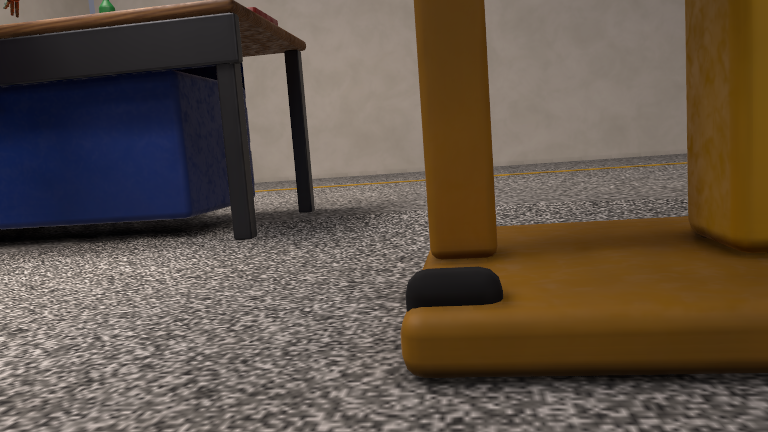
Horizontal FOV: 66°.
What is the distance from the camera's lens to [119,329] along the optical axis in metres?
1.109

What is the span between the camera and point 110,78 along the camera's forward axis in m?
2.270

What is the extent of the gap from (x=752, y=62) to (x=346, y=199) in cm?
281.7

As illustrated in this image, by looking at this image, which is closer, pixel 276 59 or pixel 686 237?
pixel 686 237

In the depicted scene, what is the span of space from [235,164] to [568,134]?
15.636 feet

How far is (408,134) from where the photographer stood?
6414 millimetres

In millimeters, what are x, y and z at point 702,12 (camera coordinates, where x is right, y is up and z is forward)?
(535, 342, 1001)

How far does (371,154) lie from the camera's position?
649.9cm

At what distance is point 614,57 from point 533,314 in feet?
19.554

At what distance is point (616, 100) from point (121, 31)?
5.170 m

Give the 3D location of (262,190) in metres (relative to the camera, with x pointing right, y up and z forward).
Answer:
(-1.024, 0.215, 5.020)

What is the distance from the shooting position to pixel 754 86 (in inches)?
34.89

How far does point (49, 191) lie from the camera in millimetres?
2363

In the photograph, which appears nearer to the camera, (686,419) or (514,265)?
(686,419)

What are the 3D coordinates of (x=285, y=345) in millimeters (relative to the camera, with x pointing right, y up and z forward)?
(-156, -205, 944)

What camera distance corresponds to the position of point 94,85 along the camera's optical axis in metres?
2.278

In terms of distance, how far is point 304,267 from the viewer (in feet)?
5.154

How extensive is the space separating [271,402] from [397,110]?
583.6cm

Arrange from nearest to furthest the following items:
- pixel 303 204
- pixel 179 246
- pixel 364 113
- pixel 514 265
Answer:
pixel 514 265 < pixel 179 246 < pixel 303 204 < pixel 364 113

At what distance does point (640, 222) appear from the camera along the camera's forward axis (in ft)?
4.356

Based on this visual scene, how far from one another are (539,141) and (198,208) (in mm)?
4589

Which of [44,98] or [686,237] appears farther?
[44,98]

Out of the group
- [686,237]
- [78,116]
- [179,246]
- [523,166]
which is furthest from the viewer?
[523,166]
